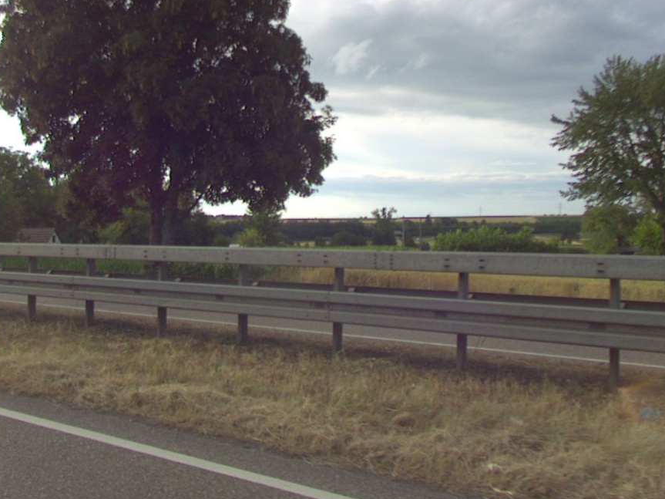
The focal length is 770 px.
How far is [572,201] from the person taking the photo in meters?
59.1

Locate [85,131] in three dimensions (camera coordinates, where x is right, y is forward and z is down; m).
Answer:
(-9.16, 27.32, -4.24)

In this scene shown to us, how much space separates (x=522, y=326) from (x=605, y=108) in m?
52.8

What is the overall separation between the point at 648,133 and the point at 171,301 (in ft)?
164

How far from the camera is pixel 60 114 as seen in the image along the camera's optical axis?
23.7 metres

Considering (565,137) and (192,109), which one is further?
(565,137)

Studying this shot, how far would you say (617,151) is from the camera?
56.2 metres

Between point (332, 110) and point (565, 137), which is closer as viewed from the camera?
point (332, 110)

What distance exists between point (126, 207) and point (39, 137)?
5.09 meters

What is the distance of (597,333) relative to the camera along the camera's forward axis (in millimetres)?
6818

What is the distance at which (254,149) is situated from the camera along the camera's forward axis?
74.2 ft

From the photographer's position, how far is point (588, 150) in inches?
2203

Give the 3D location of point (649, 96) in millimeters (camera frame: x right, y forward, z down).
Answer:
(20322, 54783, -9831)

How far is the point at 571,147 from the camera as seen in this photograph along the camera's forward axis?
58.1 m

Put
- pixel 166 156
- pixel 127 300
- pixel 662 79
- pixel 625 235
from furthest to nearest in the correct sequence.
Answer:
1. pixel 625 235
2. pixel 662 79
3. pixel 166 156
4. pixel 127 300

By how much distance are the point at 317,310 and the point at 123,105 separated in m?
15.8

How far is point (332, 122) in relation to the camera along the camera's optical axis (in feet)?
84.2

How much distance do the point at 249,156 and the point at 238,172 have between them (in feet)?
3.42

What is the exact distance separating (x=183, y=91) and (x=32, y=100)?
5.69 meters

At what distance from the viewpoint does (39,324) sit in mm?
10914

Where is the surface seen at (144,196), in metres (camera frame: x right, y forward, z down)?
(-7.68, 30.52, -2.08)

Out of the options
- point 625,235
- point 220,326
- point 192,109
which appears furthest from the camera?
point 625,235
